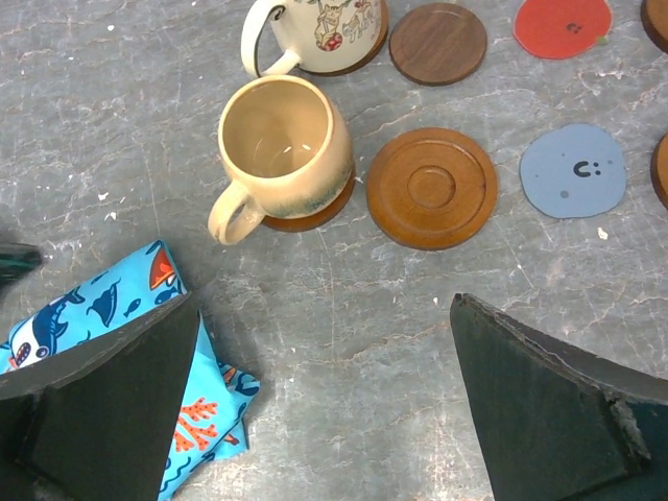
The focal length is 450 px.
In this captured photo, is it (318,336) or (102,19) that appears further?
(102,19)

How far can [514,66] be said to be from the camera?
0.413 metres

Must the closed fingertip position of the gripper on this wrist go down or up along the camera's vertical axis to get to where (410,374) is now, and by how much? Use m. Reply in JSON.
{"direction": "down", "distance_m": 0.080}

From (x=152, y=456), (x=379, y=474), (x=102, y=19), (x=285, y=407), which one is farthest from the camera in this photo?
(x=102, y=19)

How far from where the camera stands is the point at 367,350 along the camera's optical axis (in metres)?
0.365

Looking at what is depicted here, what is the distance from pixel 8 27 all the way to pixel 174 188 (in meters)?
0.315

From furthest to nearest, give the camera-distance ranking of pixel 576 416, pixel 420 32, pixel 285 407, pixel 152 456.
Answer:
pixel 420 32, pixel 285 407, pixel 152 456, pixel 576 416

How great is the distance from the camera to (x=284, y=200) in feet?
1.071

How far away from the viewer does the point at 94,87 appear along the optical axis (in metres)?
0.476

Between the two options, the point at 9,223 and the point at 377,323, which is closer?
the point at 377,323

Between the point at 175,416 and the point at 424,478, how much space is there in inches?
10.43

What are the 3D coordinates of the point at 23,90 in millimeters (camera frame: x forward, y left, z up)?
(489, 343, 177)

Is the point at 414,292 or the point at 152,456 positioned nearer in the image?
the point at 152,456

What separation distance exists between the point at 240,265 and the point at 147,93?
218 mm

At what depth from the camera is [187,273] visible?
0.404 meters

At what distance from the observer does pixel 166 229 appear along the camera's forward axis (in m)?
0.419

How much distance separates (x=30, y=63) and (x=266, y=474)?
19.82 inches

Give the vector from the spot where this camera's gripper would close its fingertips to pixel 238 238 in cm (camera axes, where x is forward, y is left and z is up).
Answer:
(20.5, 7.2, 2.7)

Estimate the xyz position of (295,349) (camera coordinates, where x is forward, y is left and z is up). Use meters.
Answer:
(0.373, 0.032, -0.082)

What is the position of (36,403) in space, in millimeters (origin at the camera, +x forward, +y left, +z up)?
(68, 46, -23)

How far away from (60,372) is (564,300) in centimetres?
35.7

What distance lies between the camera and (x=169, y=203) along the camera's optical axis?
1.397 feet

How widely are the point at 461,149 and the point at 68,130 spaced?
0.397m

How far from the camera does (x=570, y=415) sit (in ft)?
0.252

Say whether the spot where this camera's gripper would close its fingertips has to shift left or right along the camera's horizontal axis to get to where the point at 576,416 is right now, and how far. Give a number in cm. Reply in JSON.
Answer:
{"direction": "right", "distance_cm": 4.4}

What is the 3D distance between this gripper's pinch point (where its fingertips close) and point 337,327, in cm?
22.8

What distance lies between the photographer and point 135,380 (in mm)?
101
